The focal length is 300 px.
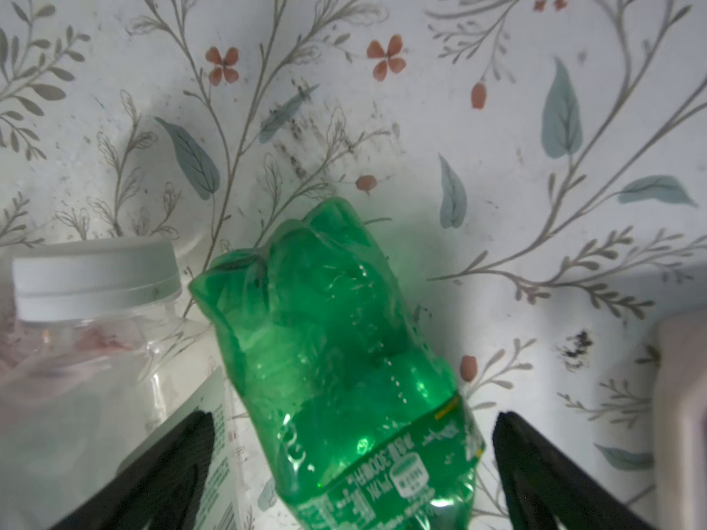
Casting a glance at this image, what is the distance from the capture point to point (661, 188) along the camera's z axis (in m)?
0.107

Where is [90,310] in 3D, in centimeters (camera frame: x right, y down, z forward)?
(-7.5, 1.2, 8.5)

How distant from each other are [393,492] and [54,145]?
180 mm

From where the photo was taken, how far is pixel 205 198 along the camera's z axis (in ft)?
0.404

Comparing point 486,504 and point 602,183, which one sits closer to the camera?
point 602,183

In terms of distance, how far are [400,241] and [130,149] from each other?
0.382 feet

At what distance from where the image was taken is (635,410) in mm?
124

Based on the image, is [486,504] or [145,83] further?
[486,504]

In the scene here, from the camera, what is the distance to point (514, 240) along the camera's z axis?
0.115 meters

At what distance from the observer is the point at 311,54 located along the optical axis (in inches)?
4.29

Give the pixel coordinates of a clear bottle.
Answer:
[83,350]

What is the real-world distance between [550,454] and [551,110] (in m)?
0.103

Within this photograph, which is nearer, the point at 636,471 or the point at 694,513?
the point at 694,513

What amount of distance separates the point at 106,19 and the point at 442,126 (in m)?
0.135

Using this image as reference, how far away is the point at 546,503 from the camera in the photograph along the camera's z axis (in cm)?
7.3

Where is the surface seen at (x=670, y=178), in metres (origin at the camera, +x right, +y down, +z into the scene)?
(0.114, -0.029, 0.106)

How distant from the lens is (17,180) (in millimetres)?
129

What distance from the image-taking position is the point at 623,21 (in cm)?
9.8
